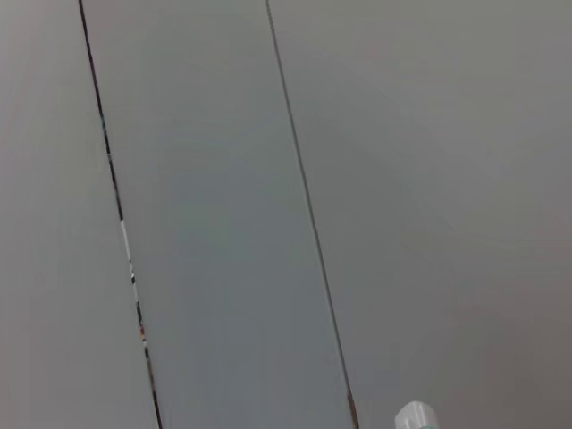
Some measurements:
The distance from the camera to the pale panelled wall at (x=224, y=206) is 556 millimeters.
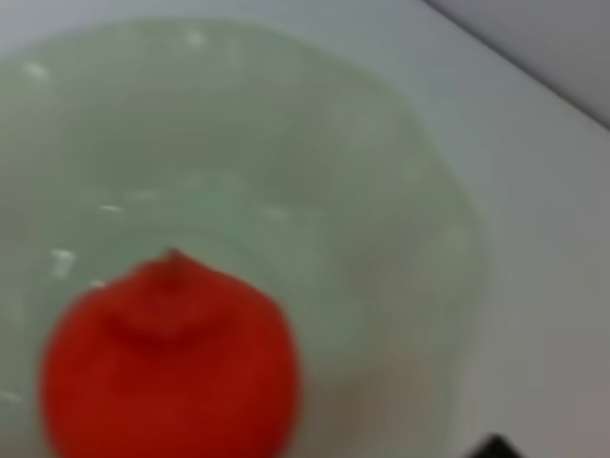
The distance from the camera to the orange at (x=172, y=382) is 333 millimeters.
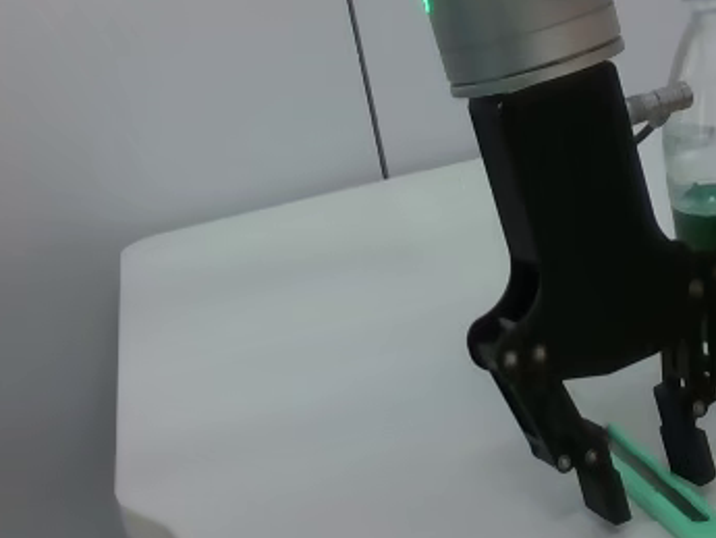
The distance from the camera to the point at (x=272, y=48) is 890 millimeters.
